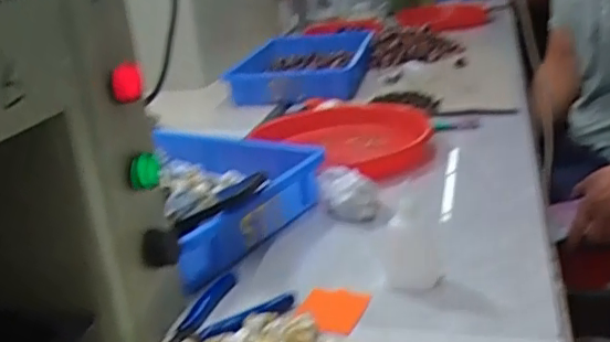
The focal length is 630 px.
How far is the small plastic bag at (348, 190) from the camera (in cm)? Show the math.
Opposite edges: (319, 193), (377, 193)
Actual size ~ 6.4 cm
Apparent size = 377 - 319 = 58 px
Depth = focal length * actual size / apparent size = 630 * 6.4 / 58 = 69.5 cm
